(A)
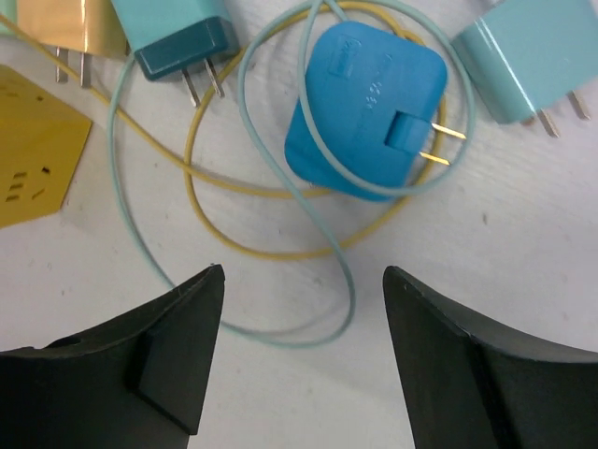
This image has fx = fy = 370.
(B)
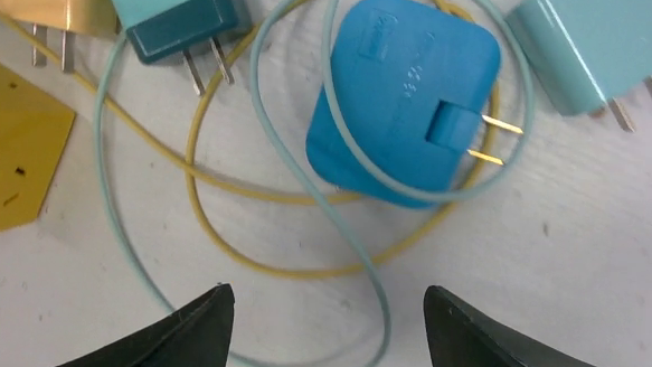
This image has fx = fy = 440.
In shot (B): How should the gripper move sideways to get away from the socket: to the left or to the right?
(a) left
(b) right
b
